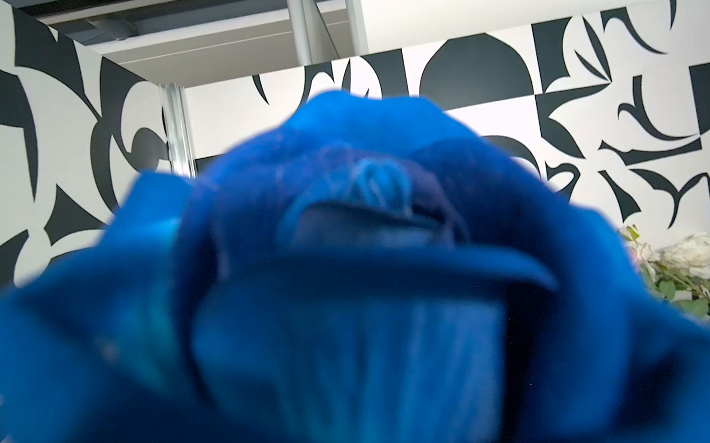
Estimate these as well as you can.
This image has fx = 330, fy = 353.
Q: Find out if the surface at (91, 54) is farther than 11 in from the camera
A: Yes
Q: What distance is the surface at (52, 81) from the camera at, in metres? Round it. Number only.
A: 0.37
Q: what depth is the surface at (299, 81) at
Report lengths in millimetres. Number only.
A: 634
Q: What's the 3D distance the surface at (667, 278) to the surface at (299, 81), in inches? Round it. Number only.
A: 30
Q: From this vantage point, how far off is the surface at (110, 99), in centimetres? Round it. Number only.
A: 47
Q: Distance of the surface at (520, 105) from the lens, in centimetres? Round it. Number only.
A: 66
